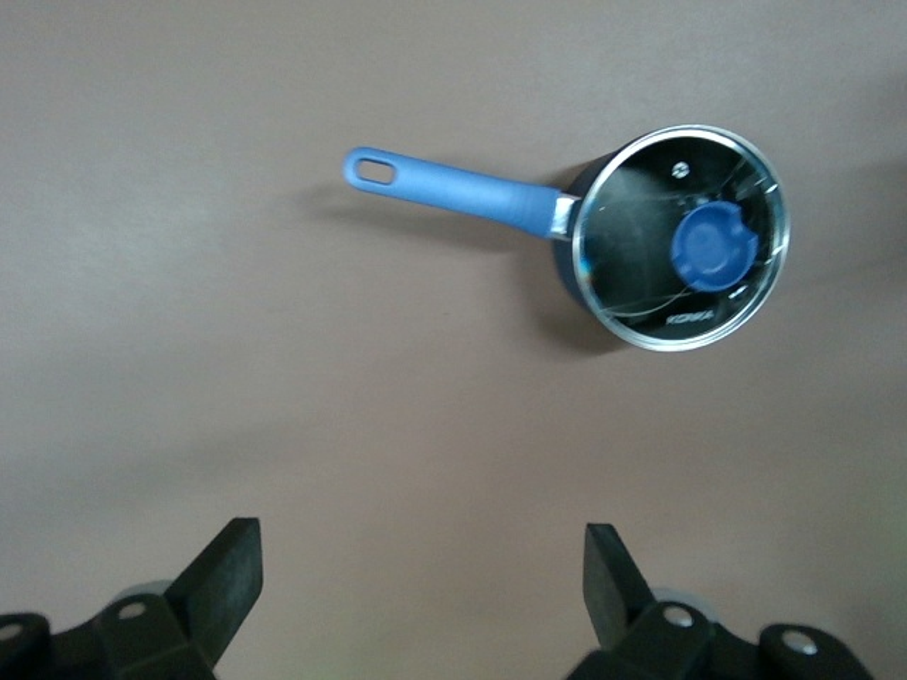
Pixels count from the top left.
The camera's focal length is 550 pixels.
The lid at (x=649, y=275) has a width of 161 mm.
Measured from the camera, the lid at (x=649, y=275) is 429 mm away.
